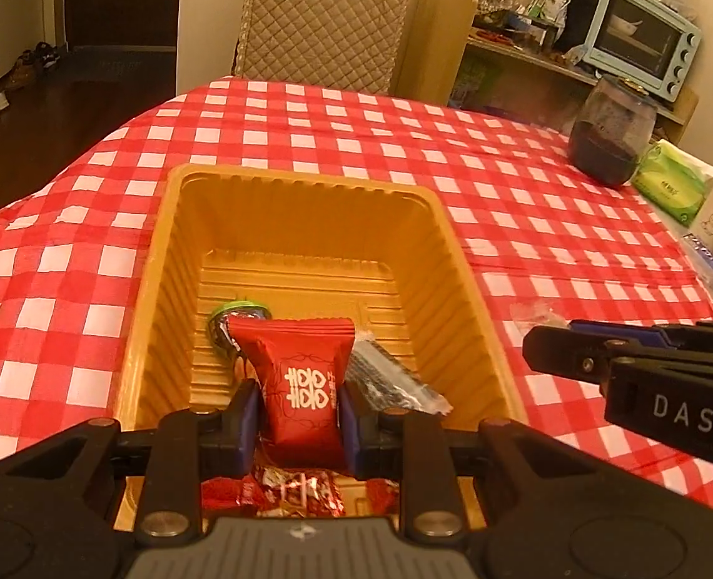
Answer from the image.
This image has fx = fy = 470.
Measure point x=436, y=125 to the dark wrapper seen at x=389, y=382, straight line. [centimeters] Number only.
48.7
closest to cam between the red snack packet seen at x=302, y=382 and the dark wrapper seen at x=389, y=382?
red snack packet
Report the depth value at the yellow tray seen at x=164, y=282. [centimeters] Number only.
25.8
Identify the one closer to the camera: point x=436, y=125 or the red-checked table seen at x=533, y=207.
red-checked table seen at x=533, y=207
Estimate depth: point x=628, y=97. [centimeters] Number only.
58.1
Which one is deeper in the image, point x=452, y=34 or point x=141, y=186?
point x=452, y=34
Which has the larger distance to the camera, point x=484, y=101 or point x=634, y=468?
point x=484, y=101
